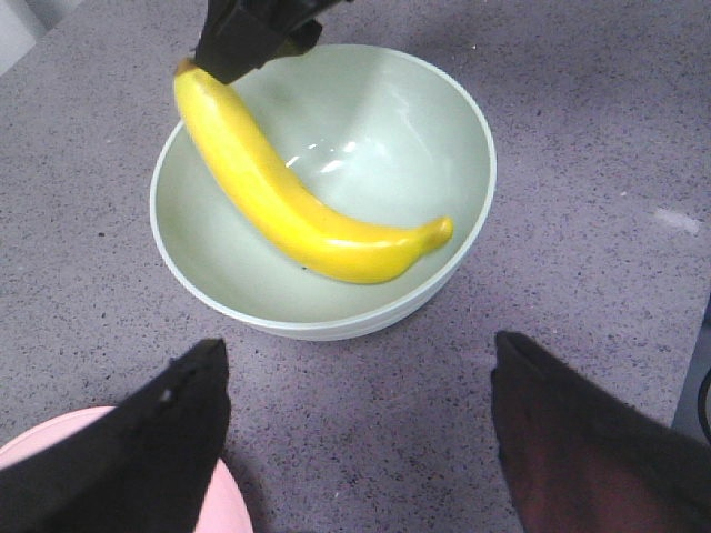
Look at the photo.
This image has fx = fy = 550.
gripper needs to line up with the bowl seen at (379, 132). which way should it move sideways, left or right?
right

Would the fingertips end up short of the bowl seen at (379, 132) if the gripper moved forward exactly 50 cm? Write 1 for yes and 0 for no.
0

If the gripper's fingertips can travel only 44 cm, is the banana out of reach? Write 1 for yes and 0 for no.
0

